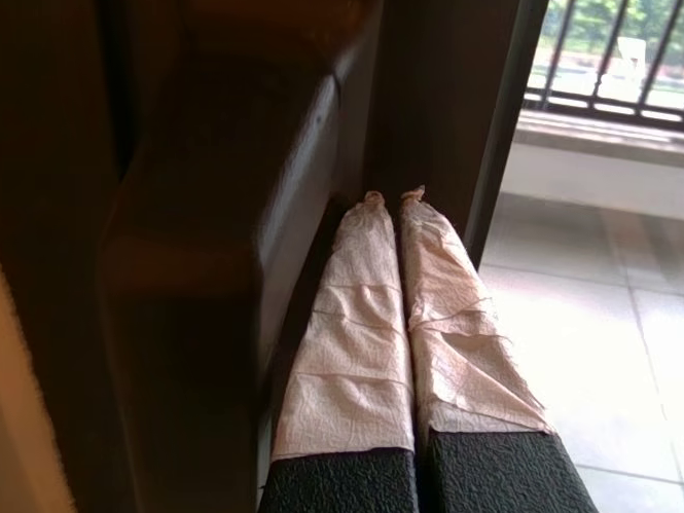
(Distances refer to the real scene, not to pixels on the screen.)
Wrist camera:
The estimated distance from the spot at <647, 265> to the spot at <526, 180> is 46 cm.
The image puts the spot at <552, 191> at a depth of 225 cm.
The camera is separated from the spot at <653, 35> by 213 cm.
When the spot at <643, 450> and the spot at <647, 265> are compared by camera distance, the farther is the spot at <647, 265>.
